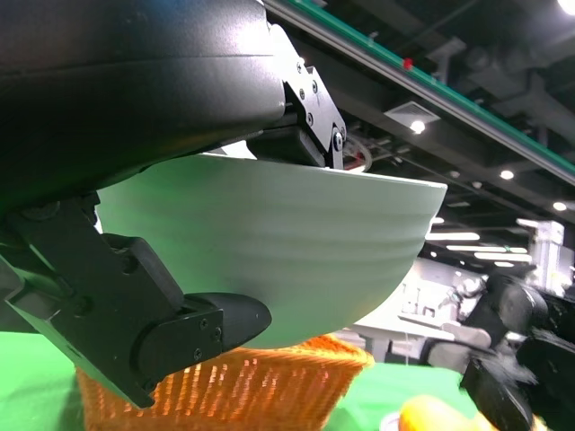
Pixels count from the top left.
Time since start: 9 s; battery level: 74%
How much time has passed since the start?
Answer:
9 s have passed since the start.
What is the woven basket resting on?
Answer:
The woven basket is resting on a green surface.
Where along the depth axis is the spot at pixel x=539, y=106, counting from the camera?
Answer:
351.0 cm.
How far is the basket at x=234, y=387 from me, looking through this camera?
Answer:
30.6 cm.
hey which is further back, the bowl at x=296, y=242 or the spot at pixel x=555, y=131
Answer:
The spot at pixel x=555, y=131.
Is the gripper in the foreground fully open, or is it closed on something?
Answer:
Closed on something
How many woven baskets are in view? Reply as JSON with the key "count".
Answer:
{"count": 1}
